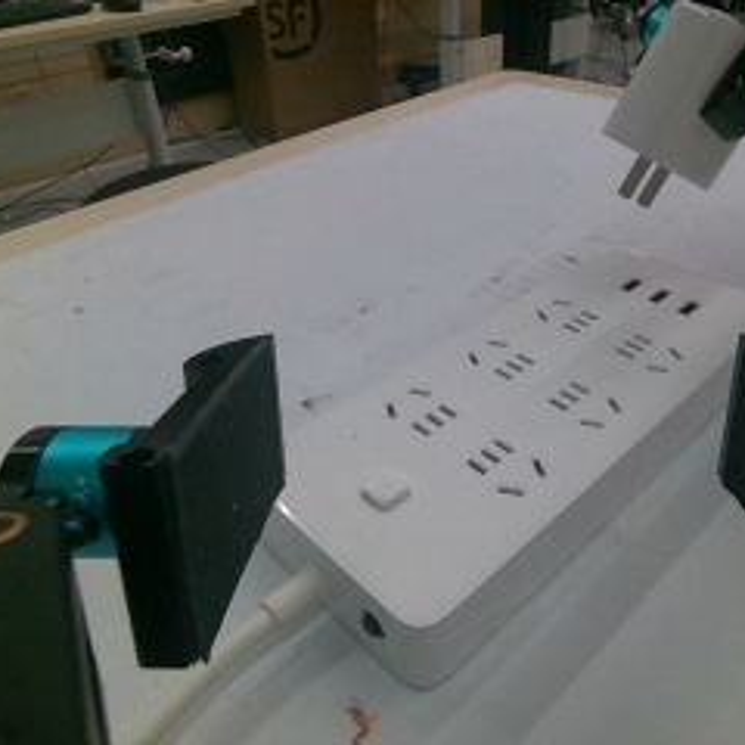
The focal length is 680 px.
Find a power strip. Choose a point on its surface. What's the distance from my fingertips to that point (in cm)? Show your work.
Where the fingertips would meet: pixel (501, 416), depth ≈ 11.4 cm
Power strip: pixel (464, 473), depth ≈ 21.1 cm
Ahead = object depth - fingertip depth = 21.1 - 11.4 = 9.7 cm
Right of the fingertips ≈ -0.3 cm
Down from the fingertips ≈ 2.4 cm
Total distance = √(ahead² + right² + down²) = √(9.7² + (-0.3)² + 2.4²) = 10.0 cm
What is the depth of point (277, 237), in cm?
41.8
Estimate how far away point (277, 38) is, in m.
2.52
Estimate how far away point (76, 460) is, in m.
0.08
